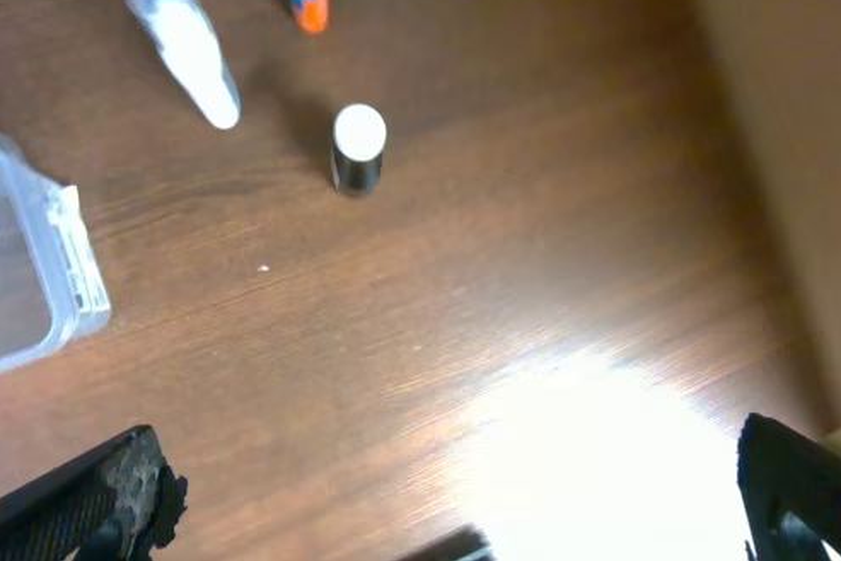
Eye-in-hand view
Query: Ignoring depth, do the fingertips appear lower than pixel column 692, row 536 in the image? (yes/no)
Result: no
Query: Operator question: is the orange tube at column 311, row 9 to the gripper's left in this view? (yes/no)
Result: yes
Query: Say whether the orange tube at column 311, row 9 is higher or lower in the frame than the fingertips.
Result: higher
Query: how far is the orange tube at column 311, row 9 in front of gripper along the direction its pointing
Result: 37.2 cm
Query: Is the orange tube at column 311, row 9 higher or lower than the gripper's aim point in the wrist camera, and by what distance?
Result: up: 6.7 cm
